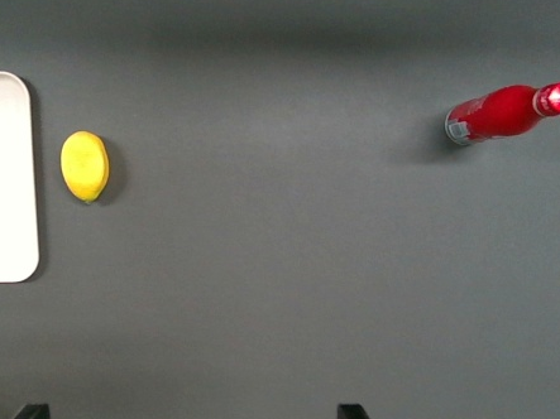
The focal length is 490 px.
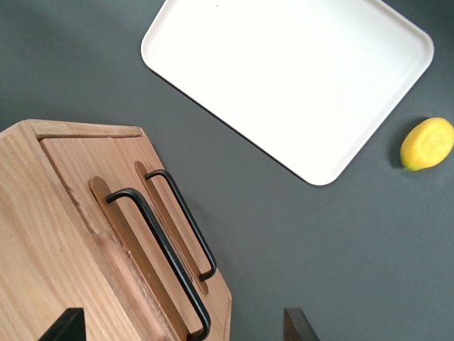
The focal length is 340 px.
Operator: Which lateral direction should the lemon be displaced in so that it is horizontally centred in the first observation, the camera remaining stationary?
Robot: right
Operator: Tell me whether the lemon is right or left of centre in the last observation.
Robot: right
